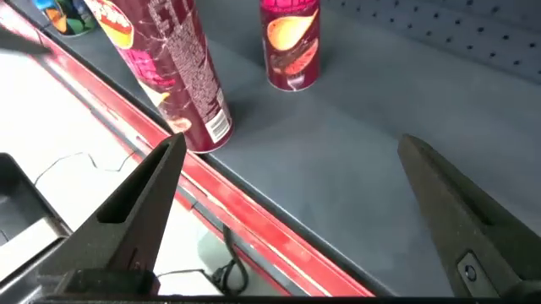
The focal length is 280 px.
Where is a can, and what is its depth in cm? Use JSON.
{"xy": [153, 29], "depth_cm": 16.0}
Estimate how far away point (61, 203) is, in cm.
141.0
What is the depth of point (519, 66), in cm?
30.6
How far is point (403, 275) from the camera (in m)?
0.219
